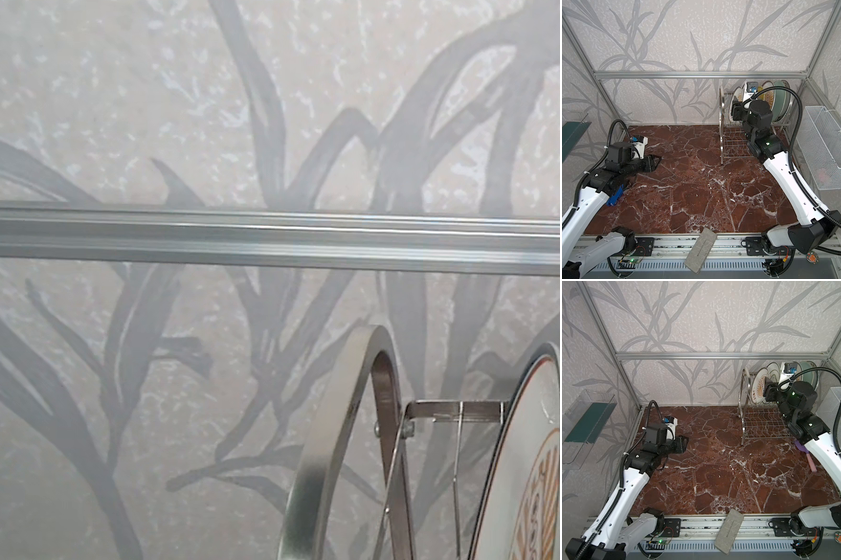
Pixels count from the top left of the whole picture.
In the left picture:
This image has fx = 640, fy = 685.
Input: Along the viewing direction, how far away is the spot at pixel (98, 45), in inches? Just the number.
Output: 19.5
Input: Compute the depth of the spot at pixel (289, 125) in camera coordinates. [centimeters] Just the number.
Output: 47.0
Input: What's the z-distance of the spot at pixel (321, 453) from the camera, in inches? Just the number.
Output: 9.5
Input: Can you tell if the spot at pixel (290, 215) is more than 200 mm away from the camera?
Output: Yes.
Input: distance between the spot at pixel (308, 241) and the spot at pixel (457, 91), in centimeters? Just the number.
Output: 14.3
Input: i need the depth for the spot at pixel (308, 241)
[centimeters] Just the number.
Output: 47.1
